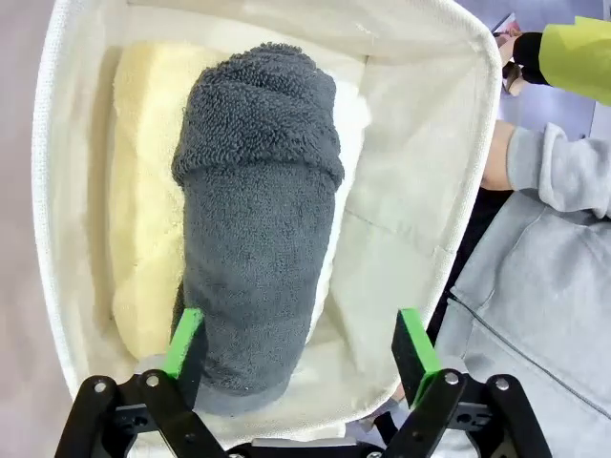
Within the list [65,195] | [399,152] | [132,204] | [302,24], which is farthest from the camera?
[399,152]

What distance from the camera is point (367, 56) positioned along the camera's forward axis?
0.877ft

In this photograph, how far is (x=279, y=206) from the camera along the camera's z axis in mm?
150

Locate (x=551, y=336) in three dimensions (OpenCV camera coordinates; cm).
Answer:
(29.9, 12.3, 33.7)

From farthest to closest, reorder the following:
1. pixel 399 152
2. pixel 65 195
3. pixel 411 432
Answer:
pixel 399 152 > pixel 65 195 > pixel 411 432

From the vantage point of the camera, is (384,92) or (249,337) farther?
(384,92)

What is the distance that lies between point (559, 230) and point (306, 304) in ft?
1.224

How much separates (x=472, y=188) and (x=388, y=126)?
0.306 feet

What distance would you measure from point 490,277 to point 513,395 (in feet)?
1.229

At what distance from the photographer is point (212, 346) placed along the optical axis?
0.553 feet

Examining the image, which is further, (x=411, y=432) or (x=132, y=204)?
(x=132, y=204)

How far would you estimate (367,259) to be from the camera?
27.2 centimetres

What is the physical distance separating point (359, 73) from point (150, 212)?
0.207m

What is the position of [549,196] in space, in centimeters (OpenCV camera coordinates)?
(31.1, -5.1, 36.6)

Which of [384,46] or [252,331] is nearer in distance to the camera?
[252,331]

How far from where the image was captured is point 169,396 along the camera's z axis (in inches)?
3.41

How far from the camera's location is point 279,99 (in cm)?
14.1

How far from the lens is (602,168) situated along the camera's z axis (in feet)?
1.028

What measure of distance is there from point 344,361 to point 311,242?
16.2 cm

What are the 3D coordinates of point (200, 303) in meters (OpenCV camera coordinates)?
(-0.053, 0.034, 0.167)

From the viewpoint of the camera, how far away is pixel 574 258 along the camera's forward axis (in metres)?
0.335

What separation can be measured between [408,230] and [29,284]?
31.2cm

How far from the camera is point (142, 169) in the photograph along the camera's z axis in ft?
0.536
